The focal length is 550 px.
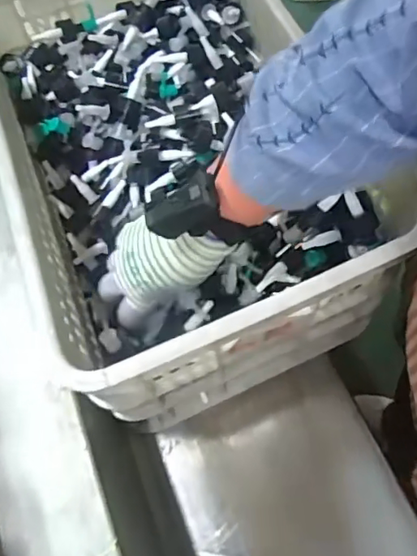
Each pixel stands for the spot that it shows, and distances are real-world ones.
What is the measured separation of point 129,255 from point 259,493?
33.3 centimetres

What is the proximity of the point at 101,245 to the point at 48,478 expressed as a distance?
0.801 ft

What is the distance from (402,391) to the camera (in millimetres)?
1231

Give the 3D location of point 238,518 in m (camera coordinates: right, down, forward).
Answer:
(0.036, 0.266, 0.676)

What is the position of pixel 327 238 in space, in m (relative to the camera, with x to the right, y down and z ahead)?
(0.121, -0.041, 0.553)

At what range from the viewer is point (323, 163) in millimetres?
405

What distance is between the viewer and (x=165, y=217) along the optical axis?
1.518 ft

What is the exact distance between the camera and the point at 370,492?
687mm

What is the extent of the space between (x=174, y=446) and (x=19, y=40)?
555mm

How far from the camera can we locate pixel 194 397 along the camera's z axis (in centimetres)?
65.7

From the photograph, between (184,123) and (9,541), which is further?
(184,123)

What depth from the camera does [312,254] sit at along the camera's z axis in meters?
0.568

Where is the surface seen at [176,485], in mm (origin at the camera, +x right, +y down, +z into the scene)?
(-35, 235, 690)

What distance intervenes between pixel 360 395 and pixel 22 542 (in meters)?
0.957

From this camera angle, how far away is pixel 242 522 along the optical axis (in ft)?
2.211

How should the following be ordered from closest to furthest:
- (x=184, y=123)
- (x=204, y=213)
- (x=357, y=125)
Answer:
(x=357, y=125) → (x=204, y=213) → (x=184, y=123)

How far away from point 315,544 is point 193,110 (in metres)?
0.517

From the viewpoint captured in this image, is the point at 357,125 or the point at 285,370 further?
the point at 285,370

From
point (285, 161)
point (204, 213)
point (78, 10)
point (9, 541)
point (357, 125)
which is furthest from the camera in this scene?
point (78, 10)

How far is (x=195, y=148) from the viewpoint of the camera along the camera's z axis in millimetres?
645

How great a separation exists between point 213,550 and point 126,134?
49.3 cm

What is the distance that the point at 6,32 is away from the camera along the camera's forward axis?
688mm
